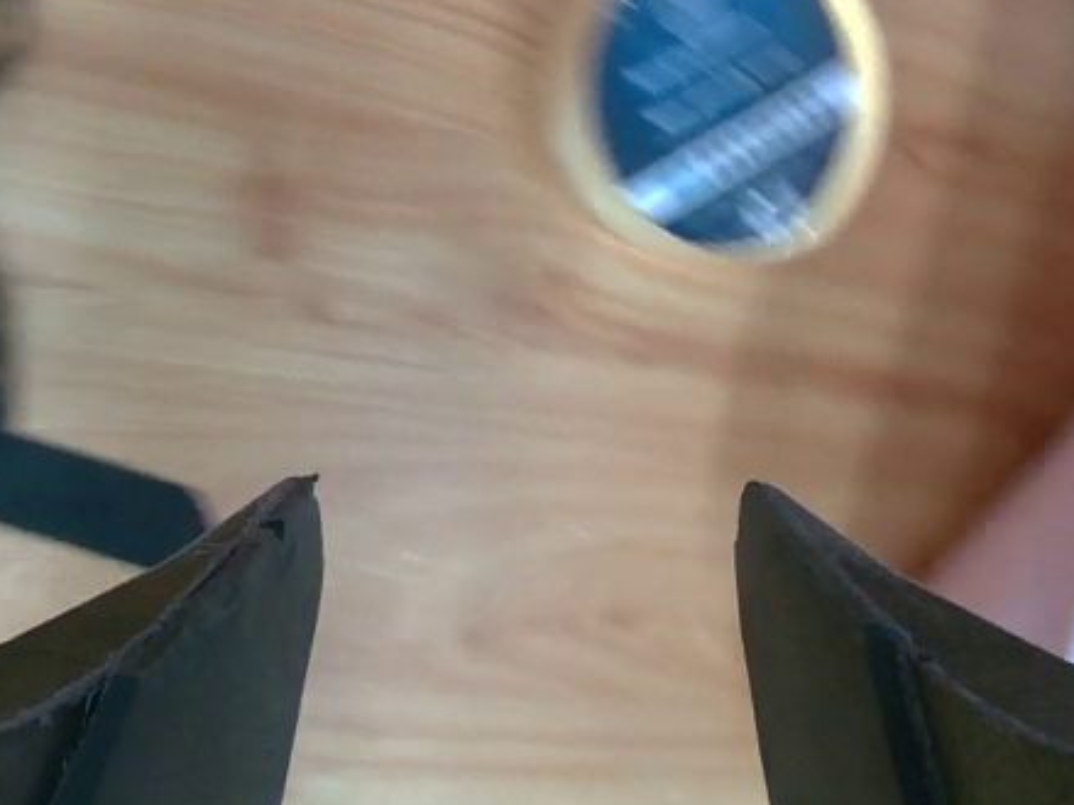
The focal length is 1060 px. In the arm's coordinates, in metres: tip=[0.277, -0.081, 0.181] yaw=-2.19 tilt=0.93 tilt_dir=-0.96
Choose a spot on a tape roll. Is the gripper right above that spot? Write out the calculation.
Tape roll: at (720, 69)
Where the gripper would land: (283, 416)
Gap right in the image ~ 0.121 m
Gap up in the image ~ 0.104 m
Image right, in the arm's axes = (cos(yaw), sin(yaw)) = (cos(-2.19), sin(-2.19)) = (-0.580, -0.814)
Image up, in the arm's axes = (-sin(yaw), cos(yaw)) = (0.814, -0.580)
Move = gap right * image right + gap up * image up = 0.121 * (-0.580, -0.814) + 0.104 * (0.814, -0.580) = (0.014, -0.159) m
Goal = tip + move = (0.277, -0.081) + (0.014, -0.159) = (0.291, -0.240) m
Distance to move = sqrt(0.014**2 + (-0.159)**2) = 0.160 m
Lined up (within 0.02 m)? 0.160 >= 0.02, so no
